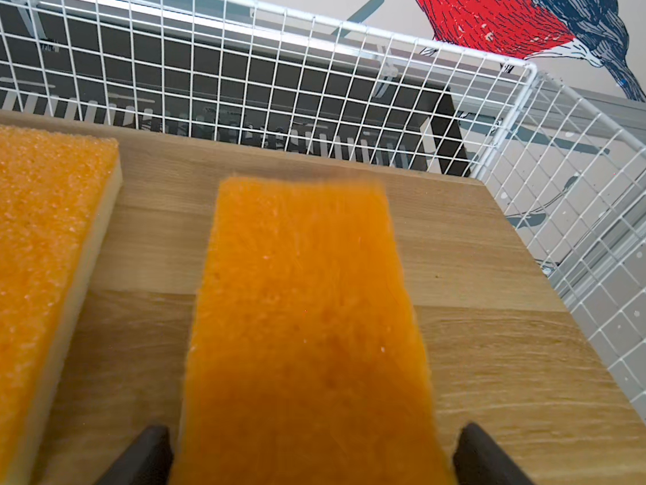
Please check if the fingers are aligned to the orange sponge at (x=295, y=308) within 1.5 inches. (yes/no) Yes
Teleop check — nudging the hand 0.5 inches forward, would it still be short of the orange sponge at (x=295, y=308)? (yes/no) Yes
